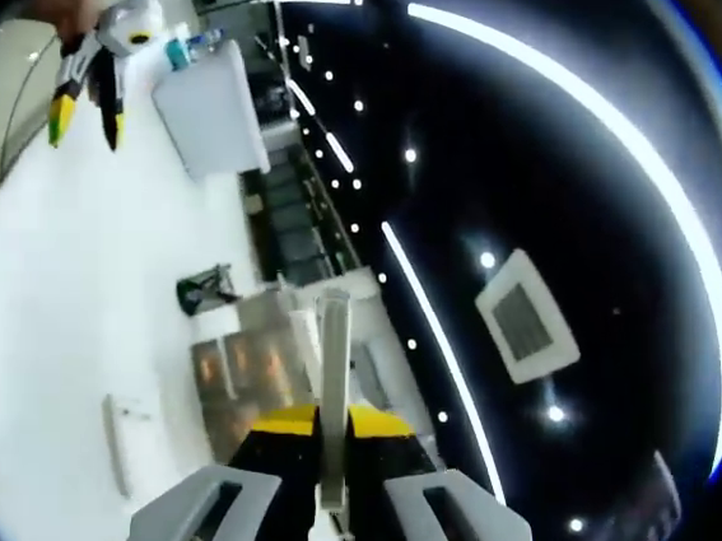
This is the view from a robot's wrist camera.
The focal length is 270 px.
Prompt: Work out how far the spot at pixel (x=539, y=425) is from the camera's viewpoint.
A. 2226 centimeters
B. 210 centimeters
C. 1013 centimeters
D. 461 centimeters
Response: B

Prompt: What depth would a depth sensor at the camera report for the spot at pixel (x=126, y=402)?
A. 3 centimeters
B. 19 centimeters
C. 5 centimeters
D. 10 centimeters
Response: B

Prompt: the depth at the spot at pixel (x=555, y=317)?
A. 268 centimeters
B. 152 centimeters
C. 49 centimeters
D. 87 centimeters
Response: B

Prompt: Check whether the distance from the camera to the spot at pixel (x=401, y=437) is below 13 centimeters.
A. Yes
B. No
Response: A

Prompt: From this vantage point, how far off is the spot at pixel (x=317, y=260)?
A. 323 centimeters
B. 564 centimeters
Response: B

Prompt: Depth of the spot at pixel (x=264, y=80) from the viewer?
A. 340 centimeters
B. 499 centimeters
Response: B

